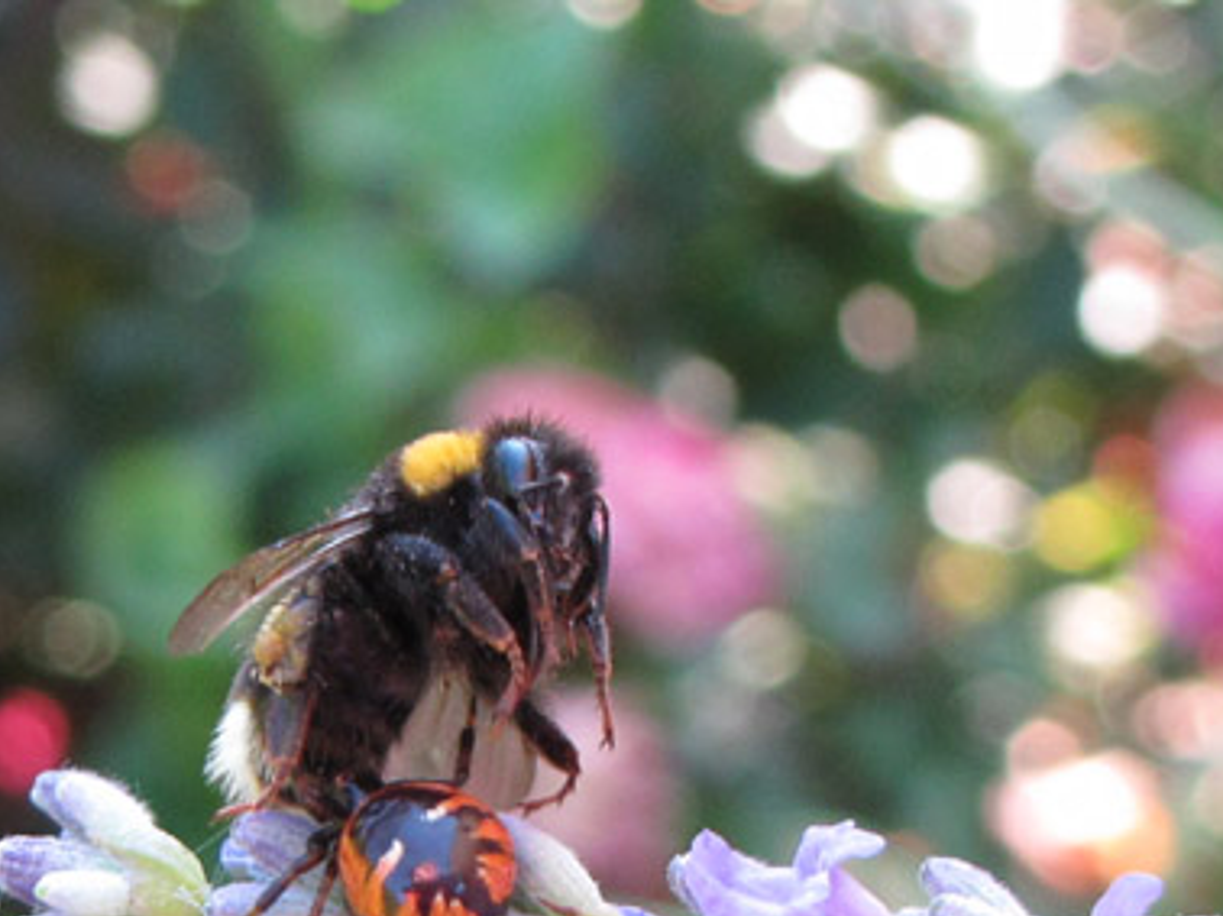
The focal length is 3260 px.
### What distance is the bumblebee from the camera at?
13.2cm

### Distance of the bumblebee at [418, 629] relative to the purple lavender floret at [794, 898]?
3.0cm

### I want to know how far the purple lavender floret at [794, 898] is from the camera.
10.7cm

